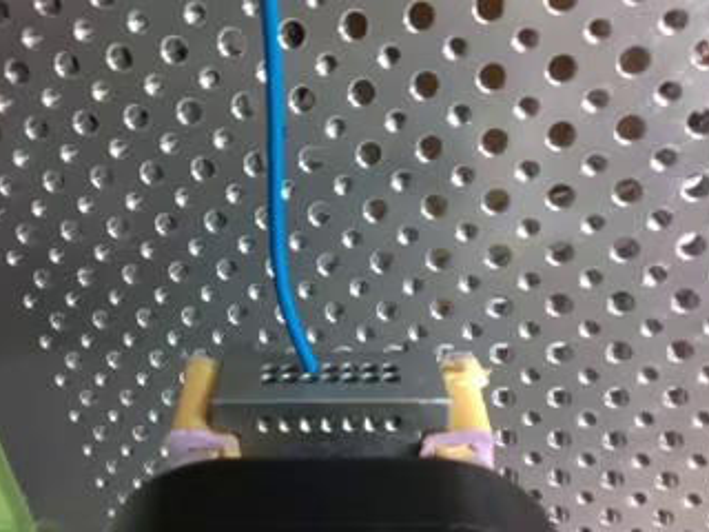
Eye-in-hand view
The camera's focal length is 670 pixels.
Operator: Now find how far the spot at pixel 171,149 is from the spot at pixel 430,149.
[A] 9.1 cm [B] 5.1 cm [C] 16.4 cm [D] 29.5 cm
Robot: [A] 9.1 cm
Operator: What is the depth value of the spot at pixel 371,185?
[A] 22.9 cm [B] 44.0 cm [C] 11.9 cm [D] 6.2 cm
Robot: [A] 22.9 cm
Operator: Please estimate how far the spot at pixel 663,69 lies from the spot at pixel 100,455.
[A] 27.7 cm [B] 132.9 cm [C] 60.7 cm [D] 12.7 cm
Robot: [A] 27.7 cm
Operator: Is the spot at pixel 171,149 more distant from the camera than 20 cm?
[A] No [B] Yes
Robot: [B] Yes
